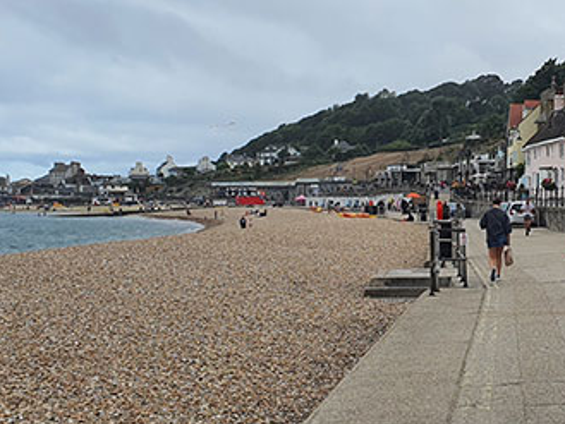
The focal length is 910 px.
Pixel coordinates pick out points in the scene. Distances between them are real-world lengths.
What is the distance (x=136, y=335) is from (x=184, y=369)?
11.0 feet

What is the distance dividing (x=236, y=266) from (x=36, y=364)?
15.9 metres

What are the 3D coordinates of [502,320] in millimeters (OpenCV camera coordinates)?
(2974, 1459, 12157)

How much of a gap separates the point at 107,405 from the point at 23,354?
390 centimetres

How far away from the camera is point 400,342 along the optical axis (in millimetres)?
10862

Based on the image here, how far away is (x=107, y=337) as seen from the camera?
1463 cm

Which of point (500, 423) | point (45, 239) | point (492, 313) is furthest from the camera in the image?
point (45, 239)

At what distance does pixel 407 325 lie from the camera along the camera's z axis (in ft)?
40.5

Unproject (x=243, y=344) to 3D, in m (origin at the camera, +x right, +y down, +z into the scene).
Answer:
(-0.55, 1.90, 13.28)

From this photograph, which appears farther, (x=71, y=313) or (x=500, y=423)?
(x=71, y=313)

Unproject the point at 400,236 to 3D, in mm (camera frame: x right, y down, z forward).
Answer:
(6343, 1274, 48117)

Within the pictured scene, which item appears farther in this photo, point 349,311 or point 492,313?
point 349,311

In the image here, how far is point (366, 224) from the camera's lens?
68101 mm

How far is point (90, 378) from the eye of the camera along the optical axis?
11.3 meters

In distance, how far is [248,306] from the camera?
17800mm

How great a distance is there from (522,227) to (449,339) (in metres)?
35.7

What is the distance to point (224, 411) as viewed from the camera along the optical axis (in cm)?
924

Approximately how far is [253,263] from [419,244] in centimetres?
1264

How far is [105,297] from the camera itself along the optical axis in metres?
20.3

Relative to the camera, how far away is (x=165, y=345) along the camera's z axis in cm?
1355

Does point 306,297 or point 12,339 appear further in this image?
point 306,297

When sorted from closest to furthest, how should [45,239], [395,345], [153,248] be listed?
1. [395,345]
2. [153,248]
3. [45,239]

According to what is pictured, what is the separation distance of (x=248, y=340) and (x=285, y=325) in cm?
150
